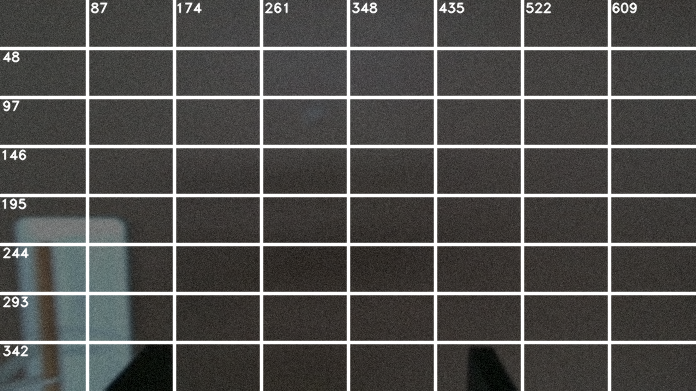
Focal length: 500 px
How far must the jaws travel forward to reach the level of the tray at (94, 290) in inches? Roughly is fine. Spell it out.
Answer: fourteen inches
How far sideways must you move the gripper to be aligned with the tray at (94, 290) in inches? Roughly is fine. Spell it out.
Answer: ten inches to the left
